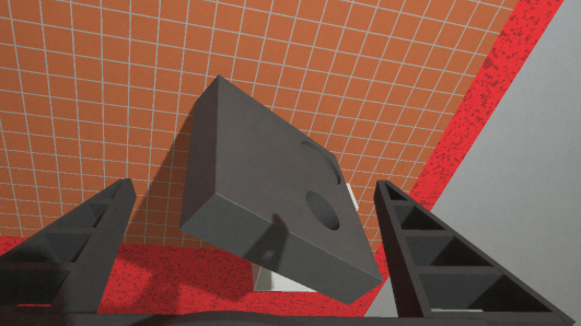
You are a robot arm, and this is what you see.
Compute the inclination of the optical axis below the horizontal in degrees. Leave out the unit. 50
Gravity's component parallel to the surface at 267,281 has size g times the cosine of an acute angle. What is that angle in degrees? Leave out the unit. 0
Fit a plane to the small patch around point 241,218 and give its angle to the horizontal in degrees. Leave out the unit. 0
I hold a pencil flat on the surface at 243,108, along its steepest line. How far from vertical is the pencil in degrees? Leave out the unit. 0
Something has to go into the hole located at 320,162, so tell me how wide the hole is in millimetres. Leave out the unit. 43
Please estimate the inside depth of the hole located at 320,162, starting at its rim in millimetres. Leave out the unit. 3
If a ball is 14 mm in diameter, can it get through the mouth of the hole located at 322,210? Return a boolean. true
